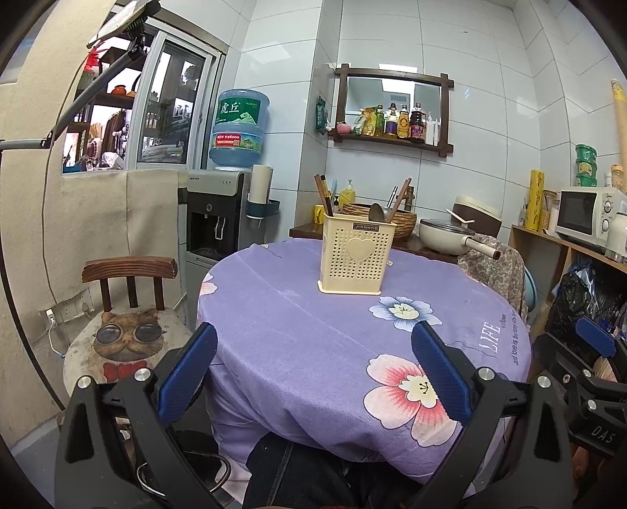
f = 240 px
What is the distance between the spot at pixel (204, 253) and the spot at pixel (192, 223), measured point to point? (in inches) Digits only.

6.4

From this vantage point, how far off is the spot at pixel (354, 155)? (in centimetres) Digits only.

141.5

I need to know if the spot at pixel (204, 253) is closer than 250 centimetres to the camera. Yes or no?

Yes

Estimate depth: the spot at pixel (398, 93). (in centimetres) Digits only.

122.2

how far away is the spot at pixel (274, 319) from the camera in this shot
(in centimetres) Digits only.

36.5

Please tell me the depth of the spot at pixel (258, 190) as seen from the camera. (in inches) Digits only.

38.9

